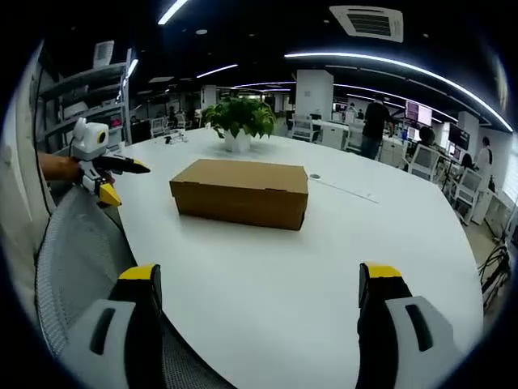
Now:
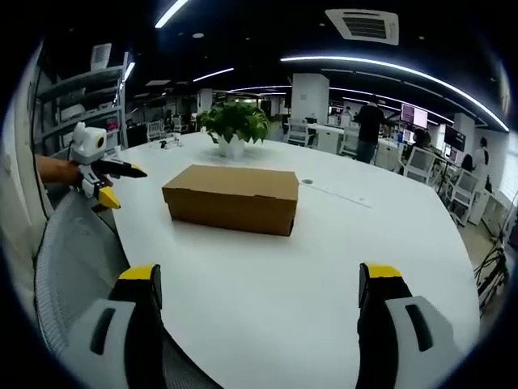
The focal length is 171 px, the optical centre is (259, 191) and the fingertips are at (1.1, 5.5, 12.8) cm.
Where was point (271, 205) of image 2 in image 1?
[281, 198]
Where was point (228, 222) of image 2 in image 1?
[237, 216]
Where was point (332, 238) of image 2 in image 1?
[341, 233]
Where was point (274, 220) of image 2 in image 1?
[285, 213]
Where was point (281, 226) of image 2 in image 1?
[291, 220]
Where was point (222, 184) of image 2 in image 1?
[231, 177]
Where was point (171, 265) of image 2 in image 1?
[179, 261]
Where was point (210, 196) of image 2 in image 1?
[218, 189]
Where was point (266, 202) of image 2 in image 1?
[277, 195]
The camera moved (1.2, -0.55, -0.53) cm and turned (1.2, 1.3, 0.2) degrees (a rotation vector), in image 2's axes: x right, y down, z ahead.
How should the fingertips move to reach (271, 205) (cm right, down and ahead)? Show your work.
Same point in image 1: (281, 198)
Lens distortion: small
Corrected for the turn = (281, 198) rotated by (-1.2, -1.3, -0.2) degrees = (277, 201)
Parallax in x = 277 - 271 = 6 px, too small to triangulate
Depth ≈ 32.5 cm
Right of the camera = (x - centre x) × depth / focal length = (271 - 259) × 32.5 / 171 = 2.3 cm
Down from the camera = (y - centre y) × depth / focal length = (205 - 191) × 32.5 / 171 = 2.7 cm
From the fingertips = (right, down, depth) - fingertips = (2.3, 2.7, 32.5) - (1.1, 5.5, 12.8) = (1.2, -2.8, 19.7) cm
Between the fingers? no
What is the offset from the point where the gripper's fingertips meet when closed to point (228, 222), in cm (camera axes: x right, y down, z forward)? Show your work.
Same point in image 1: (237, 216)
Lens distortion: small
Corrected for the turn = (237, 216) rotated by (-1.2, -1.3, -0.2) degrees = (233, 220)
Parallax in x = 233 - 228 = 5 px, too small to triangulate
Depth ≈ 36.3 cm
Right of the camera ≈ -6.7 cm
Down from the camera ≈ 6.7 cm
From the fingertips = (right, down, depth) - fingertips = (-6.7, 6.7, 36.3) - (1.1, 5.5, 12.8) = (-7.8, 1.2, 23.5) cm
Between the fingers? no
